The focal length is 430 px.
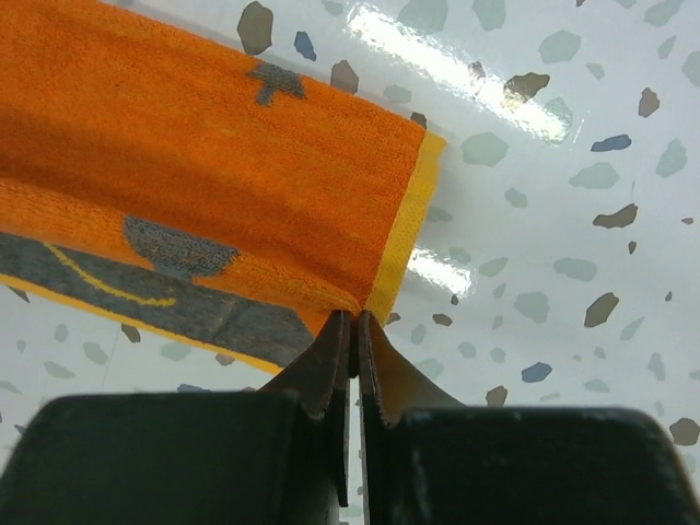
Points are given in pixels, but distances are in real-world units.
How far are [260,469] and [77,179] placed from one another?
0.19 meters

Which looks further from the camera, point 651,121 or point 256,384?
point 256,384

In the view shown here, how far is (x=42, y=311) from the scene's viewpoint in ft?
0.73

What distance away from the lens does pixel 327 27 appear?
6.69 inches

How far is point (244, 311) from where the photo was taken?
209 mm

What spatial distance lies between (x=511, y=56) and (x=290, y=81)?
0.09 m

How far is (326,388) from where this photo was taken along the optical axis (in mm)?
82

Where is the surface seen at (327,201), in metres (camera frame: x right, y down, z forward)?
(-0.013, -0.029, 0.183)

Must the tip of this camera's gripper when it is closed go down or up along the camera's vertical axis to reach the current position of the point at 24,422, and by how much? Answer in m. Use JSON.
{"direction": "down", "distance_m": 0.073}

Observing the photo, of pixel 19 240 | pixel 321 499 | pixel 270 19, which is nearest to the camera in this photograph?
pixel 321 499

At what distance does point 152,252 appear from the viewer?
14.6cm

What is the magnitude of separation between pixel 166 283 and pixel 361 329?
120mm

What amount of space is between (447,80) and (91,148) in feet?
0.49

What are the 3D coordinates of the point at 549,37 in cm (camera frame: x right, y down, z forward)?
(7.6, -9.2, 16.8)

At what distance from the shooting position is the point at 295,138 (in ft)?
0.58

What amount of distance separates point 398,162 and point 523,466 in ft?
0.53

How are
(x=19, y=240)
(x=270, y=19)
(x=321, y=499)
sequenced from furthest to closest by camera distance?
(x=19, y=240) > (x=270, y=19) > (x=321, y=499)

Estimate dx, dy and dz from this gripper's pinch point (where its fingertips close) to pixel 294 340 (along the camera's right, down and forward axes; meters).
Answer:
(-0.031, 0.018, 0.066)

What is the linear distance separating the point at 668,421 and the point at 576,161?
0.528 ft

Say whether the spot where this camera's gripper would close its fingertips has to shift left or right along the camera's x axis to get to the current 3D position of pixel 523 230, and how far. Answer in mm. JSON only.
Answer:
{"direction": "right", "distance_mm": 77}

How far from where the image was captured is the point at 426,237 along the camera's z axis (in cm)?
20.1

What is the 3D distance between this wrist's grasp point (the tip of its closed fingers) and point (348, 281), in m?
0.04

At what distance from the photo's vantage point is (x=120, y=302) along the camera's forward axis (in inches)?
8.26

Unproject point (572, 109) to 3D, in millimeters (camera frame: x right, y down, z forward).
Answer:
(89, -66, 178)

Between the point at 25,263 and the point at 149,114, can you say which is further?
the point at 25,263

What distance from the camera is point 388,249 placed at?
0.18 metres

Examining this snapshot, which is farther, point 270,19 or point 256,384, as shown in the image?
point 256,384
